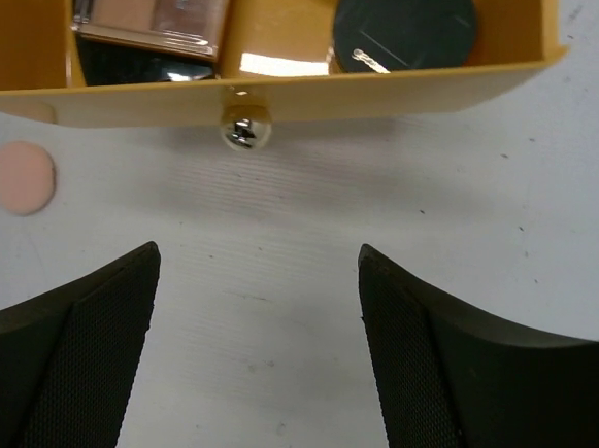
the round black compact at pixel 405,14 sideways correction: 0.063 m to the right
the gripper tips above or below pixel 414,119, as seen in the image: below
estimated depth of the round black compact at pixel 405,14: 0.175 m
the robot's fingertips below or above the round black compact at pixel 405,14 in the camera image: below
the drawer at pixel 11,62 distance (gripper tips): 0.141 m
